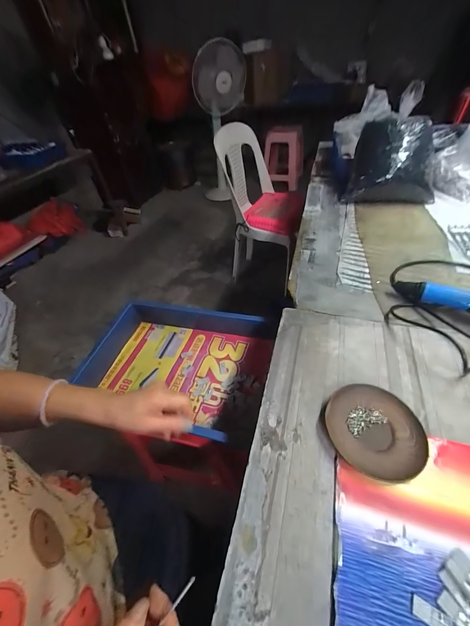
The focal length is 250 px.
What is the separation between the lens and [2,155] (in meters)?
1.70

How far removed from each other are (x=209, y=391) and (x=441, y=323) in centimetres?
46.1

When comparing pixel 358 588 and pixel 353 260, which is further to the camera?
pixel 353 260

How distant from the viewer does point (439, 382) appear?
1.218 feet

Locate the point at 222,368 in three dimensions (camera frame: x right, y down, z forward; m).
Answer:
(-0.031, 0.134, 0.602)

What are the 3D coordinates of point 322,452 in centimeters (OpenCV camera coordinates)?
(11.0, 17.5, 31.3)

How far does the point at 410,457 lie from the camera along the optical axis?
299 mm

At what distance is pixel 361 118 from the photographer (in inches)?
40.06

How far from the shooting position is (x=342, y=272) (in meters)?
0.56

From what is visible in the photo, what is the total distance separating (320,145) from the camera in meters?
1.25

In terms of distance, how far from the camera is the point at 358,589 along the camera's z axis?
23.4 centimetres

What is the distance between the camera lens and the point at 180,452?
750 mm

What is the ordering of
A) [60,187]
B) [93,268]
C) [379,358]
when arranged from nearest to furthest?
[379,358] < [60,187] < [93,268]

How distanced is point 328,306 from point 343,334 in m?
0.07

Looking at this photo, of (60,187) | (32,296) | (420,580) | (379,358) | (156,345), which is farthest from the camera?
(32,296)

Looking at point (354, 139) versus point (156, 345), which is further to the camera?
point (354, 139)

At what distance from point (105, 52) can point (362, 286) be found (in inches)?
105.57

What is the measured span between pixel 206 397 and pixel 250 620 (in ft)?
1.14

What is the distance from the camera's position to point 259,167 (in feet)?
4.79

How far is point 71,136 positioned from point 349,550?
2.68 meters

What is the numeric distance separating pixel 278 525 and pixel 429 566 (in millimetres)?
144

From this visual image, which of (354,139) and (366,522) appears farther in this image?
(354,139)

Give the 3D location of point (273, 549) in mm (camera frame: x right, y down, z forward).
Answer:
(40, 245, 257)
